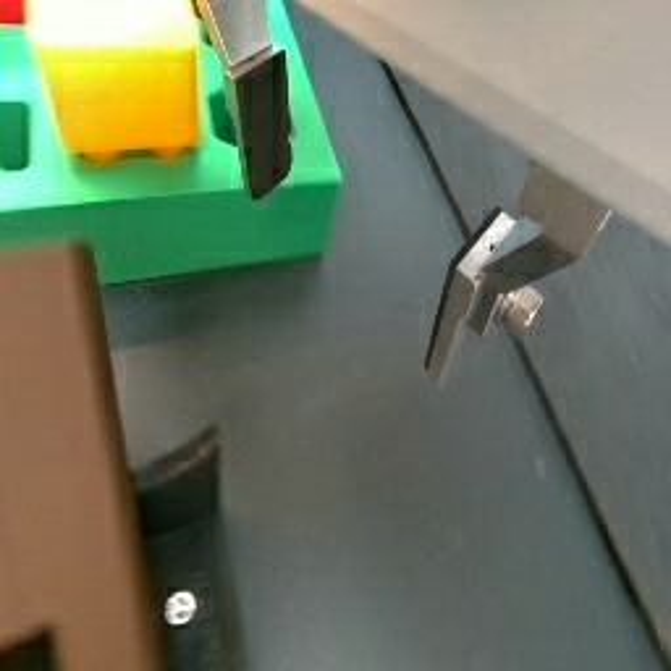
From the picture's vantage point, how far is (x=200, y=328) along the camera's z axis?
0.23 m

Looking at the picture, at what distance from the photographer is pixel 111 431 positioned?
0.12 m

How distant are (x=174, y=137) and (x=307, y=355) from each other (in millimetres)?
112

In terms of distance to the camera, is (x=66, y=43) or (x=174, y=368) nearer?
(x=66, y=43)

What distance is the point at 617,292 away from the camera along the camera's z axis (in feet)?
0.82

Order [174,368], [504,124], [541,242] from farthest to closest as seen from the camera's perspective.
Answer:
[174,368], [541,242], [504,124]

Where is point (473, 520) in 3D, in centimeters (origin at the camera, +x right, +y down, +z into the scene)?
(8.0, 7.7, 22.5)

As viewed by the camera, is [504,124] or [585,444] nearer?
[504,124]

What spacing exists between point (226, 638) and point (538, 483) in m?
0.19

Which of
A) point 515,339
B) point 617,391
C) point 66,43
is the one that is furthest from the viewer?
point 515,339

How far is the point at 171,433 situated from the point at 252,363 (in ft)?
0.17

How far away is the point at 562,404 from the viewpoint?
0.26m

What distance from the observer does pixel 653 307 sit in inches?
9.40

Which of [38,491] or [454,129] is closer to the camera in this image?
[38,491]

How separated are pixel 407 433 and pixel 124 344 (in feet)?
0.53

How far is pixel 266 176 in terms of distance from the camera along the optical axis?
0.549 ft

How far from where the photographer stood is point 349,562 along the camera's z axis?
0.662 feet

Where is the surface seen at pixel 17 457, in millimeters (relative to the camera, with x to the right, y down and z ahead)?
(-80, 24, 104)

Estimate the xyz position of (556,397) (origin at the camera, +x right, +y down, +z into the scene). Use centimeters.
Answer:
(14.6, 2.9, 25.8)

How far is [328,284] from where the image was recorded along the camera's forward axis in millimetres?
268

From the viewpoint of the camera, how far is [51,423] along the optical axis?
0.11 metres

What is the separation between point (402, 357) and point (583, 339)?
11.5 cm

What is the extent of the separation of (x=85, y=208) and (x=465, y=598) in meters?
0.24
